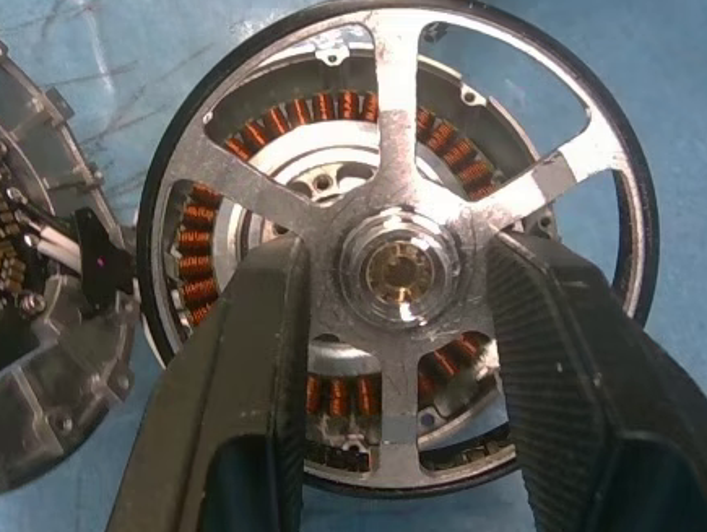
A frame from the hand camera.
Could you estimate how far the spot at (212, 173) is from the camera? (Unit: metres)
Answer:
That's 0.107 metres.
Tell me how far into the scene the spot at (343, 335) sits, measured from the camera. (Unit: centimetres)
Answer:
The depth is 10.9 centimetres.
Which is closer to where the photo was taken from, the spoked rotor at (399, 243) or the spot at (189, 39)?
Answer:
The spoked rotor at (399, 243) is closer.
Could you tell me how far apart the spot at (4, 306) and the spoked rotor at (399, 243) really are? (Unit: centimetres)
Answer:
approx 6.8 centimetres
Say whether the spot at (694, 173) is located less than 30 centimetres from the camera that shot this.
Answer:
Yes.
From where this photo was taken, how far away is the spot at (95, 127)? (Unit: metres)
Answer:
The depth is 0.179 metres.
